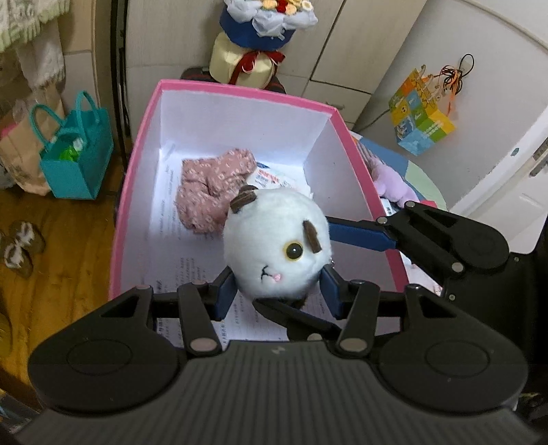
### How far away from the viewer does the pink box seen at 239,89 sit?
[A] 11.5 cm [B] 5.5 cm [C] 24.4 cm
[C]

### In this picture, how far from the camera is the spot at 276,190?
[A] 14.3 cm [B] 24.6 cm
[A]

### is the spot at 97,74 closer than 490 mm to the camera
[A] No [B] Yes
[A]

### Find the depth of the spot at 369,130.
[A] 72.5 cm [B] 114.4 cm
[B]

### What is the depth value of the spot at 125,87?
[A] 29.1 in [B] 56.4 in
[A]

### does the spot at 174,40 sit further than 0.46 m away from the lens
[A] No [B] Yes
[B]

